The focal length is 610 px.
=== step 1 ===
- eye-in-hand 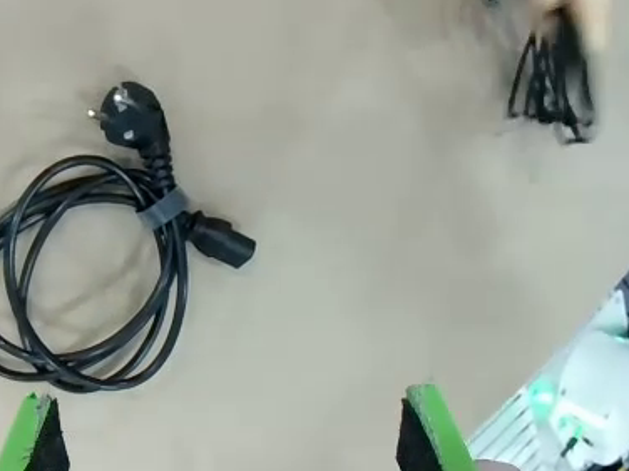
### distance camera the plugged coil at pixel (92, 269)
The camera is separated from the plugged coil at pixel (92, 269) by 0.340 metres.

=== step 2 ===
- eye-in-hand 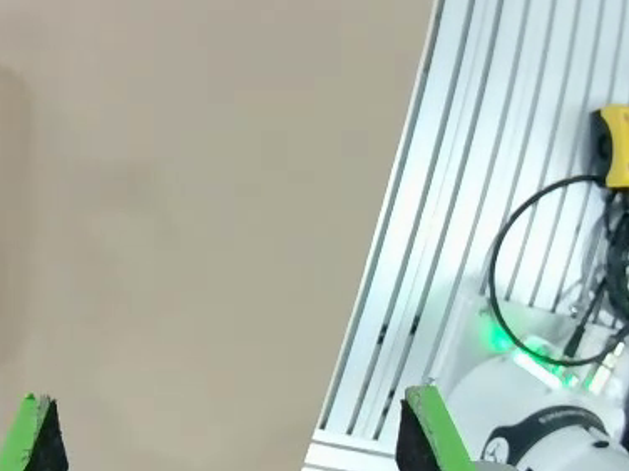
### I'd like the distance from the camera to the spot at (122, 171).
From where the picture was taken, the spot at (122, 171) is about 0.400 metres away.

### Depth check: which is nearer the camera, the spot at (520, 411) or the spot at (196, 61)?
Measured from the camera, the closer of the spot at (520, 411) and the spot at (196, 61) is the spot at (196, 61).

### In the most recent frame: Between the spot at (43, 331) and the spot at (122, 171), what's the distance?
The segment joining the spot at (43, 331) and the spot at (122, 171) has a length of 0.134 metres.

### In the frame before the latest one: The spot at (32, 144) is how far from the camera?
From where the picture was taken, the spot at (32, 144) is about 0.315 metres away.

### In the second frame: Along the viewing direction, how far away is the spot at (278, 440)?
The range from the camera to the spot at (278, 440) is 0.447 metres.

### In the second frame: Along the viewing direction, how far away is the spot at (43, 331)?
Seen from the camera, the spot at (43, 331) lies at a depth of 0.409 metres.

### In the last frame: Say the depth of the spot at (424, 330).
The spot at (424, 330) appears at a camera distance of 0.608 metres.

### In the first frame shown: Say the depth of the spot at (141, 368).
From the lens, the spot at (141, 368) is about 0.358 metres away.

